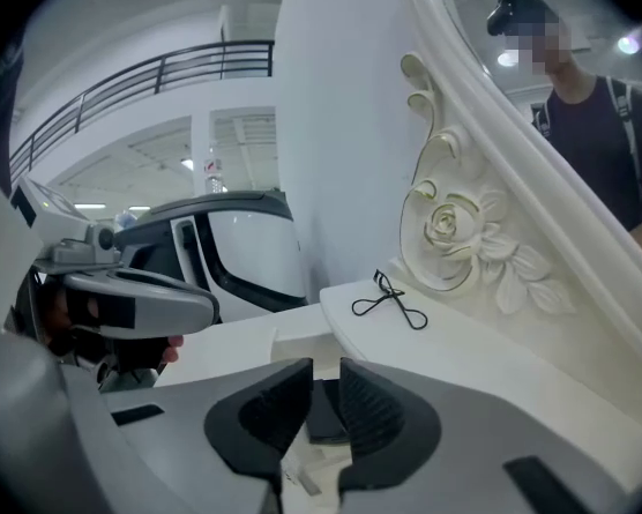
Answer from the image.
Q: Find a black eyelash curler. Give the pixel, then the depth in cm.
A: (392, 295), 20.3 centimeters
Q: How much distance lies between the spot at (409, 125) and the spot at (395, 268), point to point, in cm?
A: 23.0
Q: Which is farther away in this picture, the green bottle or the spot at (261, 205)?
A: not found
